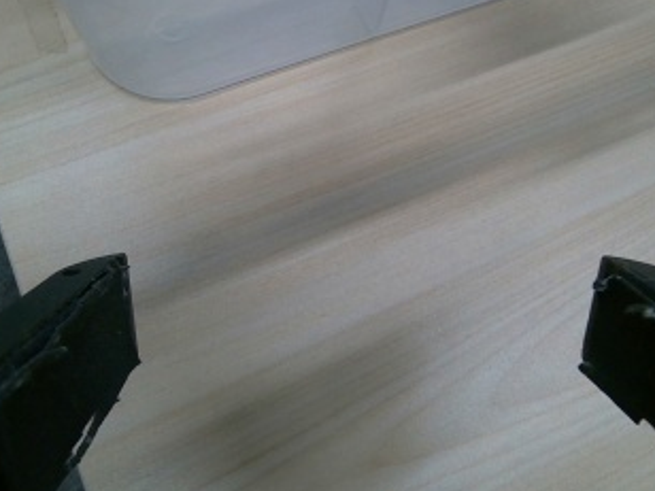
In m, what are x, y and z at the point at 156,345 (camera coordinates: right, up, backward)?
(-0.049, -0.029, -0.132)

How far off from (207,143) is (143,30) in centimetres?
4.8

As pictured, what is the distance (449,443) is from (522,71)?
5.26 inches

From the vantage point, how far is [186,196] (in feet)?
0.473

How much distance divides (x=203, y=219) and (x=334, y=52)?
0.253 ft

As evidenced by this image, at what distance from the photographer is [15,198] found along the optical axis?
0.138m

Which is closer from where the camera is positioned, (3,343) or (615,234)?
(3,343)

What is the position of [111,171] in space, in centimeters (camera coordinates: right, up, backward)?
(-6.8, 2.3, -14.3)

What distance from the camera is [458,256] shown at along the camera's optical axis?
0.150m

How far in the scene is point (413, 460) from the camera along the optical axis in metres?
0.133

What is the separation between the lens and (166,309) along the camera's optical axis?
0.442ft

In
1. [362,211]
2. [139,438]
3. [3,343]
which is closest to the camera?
[3,343]

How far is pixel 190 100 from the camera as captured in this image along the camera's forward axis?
153mm

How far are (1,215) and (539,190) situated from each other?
0.173m

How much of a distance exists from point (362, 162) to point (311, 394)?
76 mm

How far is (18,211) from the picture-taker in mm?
137

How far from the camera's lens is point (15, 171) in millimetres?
140

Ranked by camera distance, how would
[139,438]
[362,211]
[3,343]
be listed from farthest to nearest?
[362,211], [139,438], [3,343]

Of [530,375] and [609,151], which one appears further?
[609,151]

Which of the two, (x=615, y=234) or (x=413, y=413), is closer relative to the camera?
(x=413, y=413)

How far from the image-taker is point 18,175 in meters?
0.140

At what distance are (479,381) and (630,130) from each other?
0.364ft

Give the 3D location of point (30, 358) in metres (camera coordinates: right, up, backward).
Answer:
(-0.041, -0.015, -0.062)
